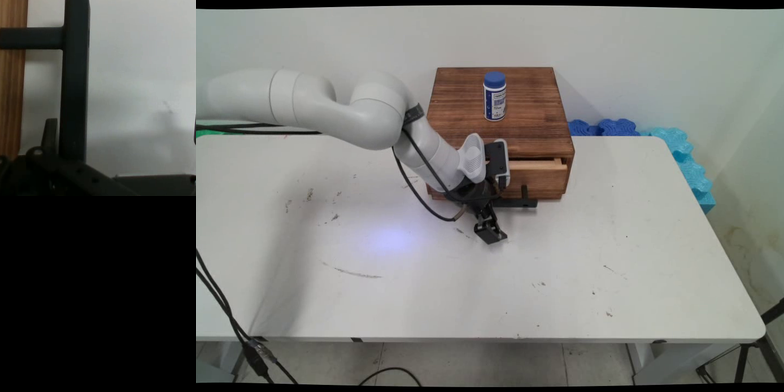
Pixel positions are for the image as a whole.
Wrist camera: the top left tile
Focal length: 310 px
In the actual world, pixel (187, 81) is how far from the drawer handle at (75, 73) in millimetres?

Best guess: 96mm.

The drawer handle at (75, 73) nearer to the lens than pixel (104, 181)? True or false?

false

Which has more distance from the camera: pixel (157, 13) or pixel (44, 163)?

Pixel (157, 13) sits farther back.

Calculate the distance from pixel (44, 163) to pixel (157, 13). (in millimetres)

It comes to 153mm.

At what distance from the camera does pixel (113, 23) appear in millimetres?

Approximately 231mm.

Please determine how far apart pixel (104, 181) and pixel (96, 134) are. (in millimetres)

Roughly 114mm in a straight line.

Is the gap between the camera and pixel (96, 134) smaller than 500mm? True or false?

true

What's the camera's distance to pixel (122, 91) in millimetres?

Close to 224mm.

